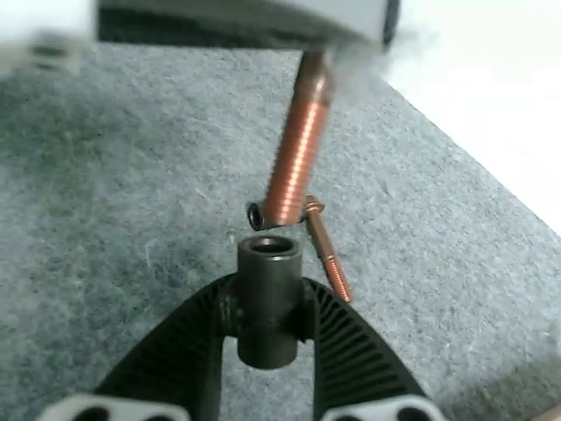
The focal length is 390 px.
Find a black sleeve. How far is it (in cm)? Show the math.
Position in the image: (268, 307)
Edge pixels: (262, 235), (262, 368)
Size in pixels = 368 - 235 = 133 px
Real size ≈ 3.9 cm
Distance from the camera = focal length × real size / size in pixels = 390 × 3.9 / 133 = 11.4 cm
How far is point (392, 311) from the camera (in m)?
0.253
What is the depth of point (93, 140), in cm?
23.1
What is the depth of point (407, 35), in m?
0.440
